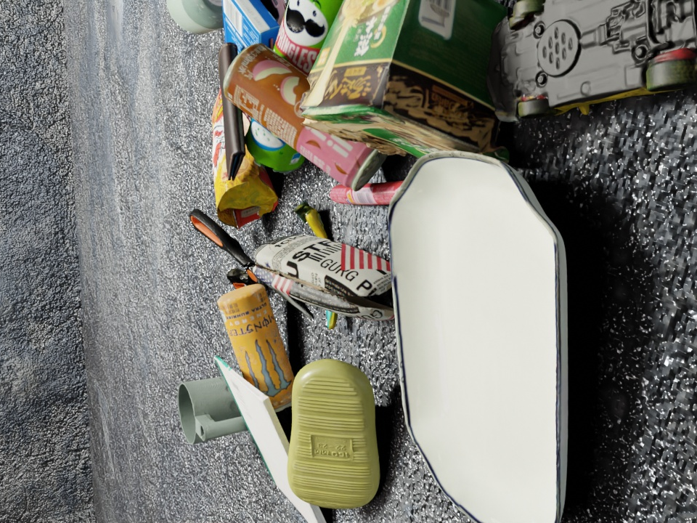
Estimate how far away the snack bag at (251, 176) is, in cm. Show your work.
Edges: (218, 92), (273, 210)
Actual span ≈ 16.5 cm
Apparent span = √((273 − 218)² + (210 − 92)²) = 130 px
Focal length ≈ 670 px
Depth = focal length × actual span ÷ apparent span = 670 × 16.5 ÷ 130 = 85.0 cm
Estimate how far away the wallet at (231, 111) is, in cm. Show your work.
Edges: (225, 43), (236, 175)
Actual span ≈ 14.4 cm
Apparent span = √((236 − 225)² + (175 − 43)²) = 132 px
Depth = focal length × actual span ÷ apparent span = 670 × 14.4 ÷ 132 = 73.1 cm
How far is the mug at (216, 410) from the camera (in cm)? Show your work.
Edges: (199, 379), (215, 438)
Actual span ≈ 8.2 cm
Apparent span = √((215 − 199)² + (438 − 379)²) = 61 px
Depth = focal length × actual span ÷ apparent span = 670 × 8.2 ÷ 61 = 90.1 cm
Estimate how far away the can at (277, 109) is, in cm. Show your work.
Edges: (232, 61), (378, 169)
Actual span ≈ 15.6 cm
Apparent span = √((378 − 232)² + (169 − 61)²) = 182 px
Depth = focal length × actual span ÷ apparent span = 670 × 15.6 ÷ 182 = 57.4 cm
